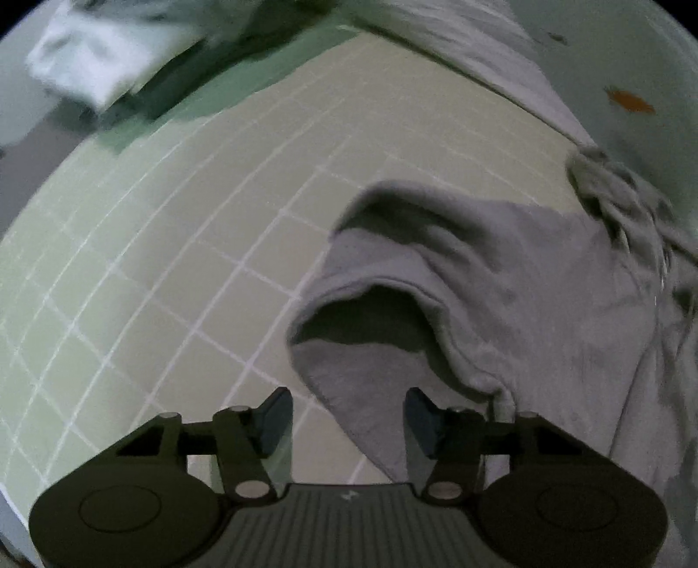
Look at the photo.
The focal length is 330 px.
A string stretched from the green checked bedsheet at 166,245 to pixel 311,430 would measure 13.9 cm.
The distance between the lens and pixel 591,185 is 23.4 cm.
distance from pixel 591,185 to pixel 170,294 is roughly 36.0 cm
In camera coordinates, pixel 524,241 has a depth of 20.7 cm.
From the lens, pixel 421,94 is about 26.5 cm away.
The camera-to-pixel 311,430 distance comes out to 15.8 cm.
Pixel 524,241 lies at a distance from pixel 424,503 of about 20.7 cm.
